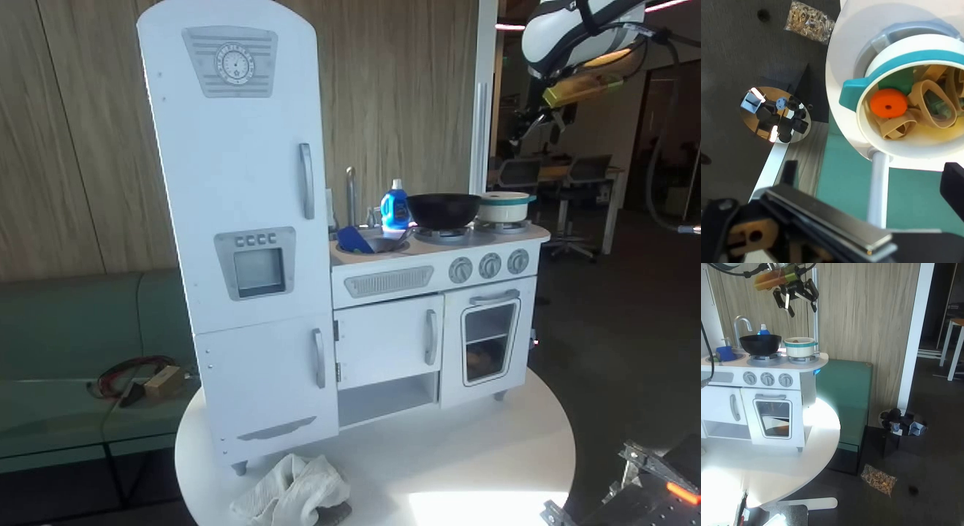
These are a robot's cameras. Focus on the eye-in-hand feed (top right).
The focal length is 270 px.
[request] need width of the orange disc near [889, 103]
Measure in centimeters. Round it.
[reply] 4 centimeters
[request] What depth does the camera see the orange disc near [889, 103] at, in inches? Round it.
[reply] 10 inches
